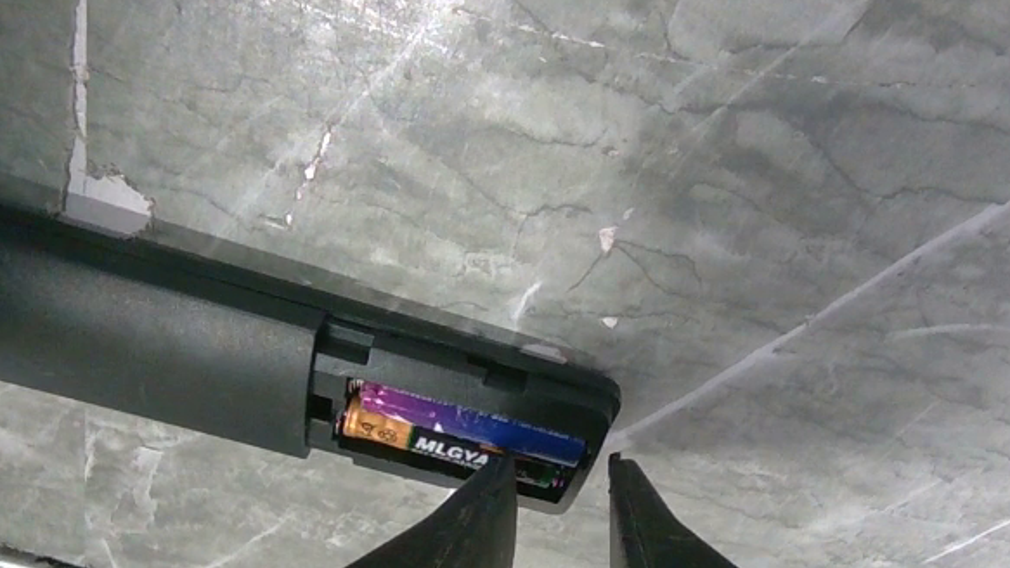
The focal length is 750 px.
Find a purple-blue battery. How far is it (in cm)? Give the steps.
Position in the image: (517, 437)
Edges: (359, 396), (582, 454)
Size in pixels = √((582 − 359)² + (454 − 396)²) = 230 px
Actual size ≈ 4.4 cm
Depth = focal length × actual size ÷ size in pixels = 750 × 4.4 ÷ 230 = 14.3 cm
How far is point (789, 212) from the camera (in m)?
0.12
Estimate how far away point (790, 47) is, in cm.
10.4
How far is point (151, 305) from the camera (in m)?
0.13
